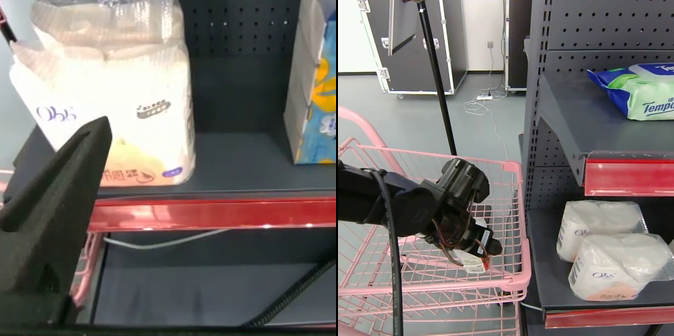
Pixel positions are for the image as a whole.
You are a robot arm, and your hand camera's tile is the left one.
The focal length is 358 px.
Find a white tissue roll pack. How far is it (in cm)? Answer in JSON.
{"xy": [113, 88], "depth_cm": 32.4}
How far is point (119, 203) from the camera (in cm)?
41.3
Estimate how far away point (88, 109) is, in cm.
33.1
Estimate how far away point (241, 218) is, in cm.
42.3
